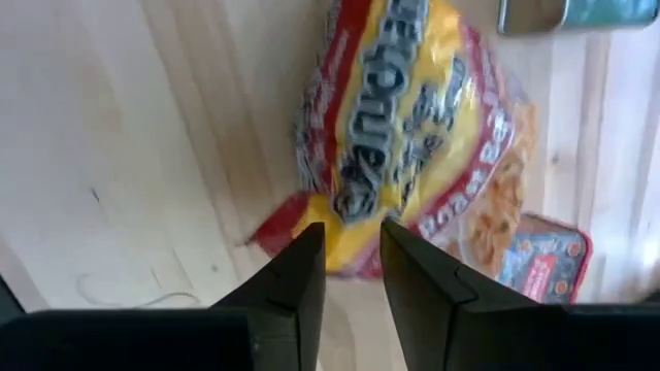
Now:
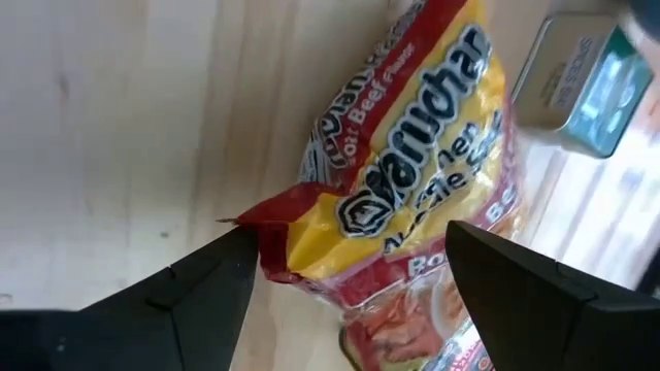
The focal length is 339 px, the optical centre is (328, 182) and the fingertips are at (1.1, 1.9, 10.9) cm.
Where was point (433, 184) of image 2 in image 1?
[408, 155]
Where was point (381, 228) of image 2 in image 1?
[374, 210]
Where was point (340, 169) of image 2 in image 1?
[321, 171]
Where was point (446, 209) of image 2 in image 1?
[433, 168]
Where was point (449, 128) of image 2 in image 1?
[402, 100]
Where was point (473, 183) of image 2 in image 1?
[452, 137]
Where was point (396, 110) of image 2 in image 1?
[348, 103]
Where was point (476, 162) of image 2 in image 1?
[446, 118]
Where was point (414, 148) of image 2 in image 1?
[376, 131]
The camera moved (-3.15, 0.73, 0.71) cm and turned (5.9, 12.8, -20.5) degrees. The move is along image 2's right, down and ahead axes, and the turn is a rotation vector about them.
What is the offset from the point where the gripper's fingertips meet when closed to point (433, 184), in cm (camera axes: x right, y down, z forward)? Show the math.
In image 1: (408, 155)
Lens distortion: small
Without the rotation = (408, 155) rotated by (-5.9, -12.8, 20.5) degrees = (330, 205)
Parallax in x = 330 - 433 = -103 px
Pixels from centre = 330 - 328 = 2 px
Depth = (focal length * move right - pixels from centre * move ahead) / parallax = (339 * (-3.15) - 2 * 0.71) / (-103) = (-1067.85 - 1.42) / (-103) = -1069.27 / (-103) = 10.4 cm
Right of the camera = (x - centre x) * depth / focal length = (433 - 328) * 10.4 / 339 = 3.2 cm
Down from the camera = (y - centre y) * depth / focal length = (184 - 182) * 10.4 / 339 = 0.1 cm
Offset = (right, down, depth) - fingertips = (3.2, 0.1, 10.4) - (1.1, 1.9, 10.9) = (2.1, -1.8, -0.5) cm
If I closed now, would that point be between the fingertips? no
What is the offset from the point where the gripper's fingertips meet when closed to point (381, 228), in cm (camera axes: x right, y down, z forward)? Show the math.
In image 1: (374, 210)
Lens distortion: small
Without the rotation = (374, 210) rotated by (-5.9, -12.8, 20.5) degrees = (280, 246)
Parallax in x = 280 - 381 = -101 px
Pixels from centre = 280 - 328 = -48 px
Depth = (focal length * move right - pixels from centre * move ahead) / parallax = (339 * (-3.15) - (-48) * 0.71) / (-101) = (-1067.85 - (-34.08)) / (-101) = -1033.77 / (-101) = 10.2 cm
Right of the camera = (x - centre x) * depth / focal length = (381 - 328) * 10.2 / 339 = 1.6 cm
Down from the camera = (y - centre y) * depth / focal length = (228 - 182) * 10.2 / 339 = 1.4 cm
Offset = (right, down, depth) - fingertips = (1.6, 1.4, 10.2) - (1.1, 1.9, 10.9) = (0.5, -0.5, -0.7) cm
If I closed now, would that point be between the fingertips? yes
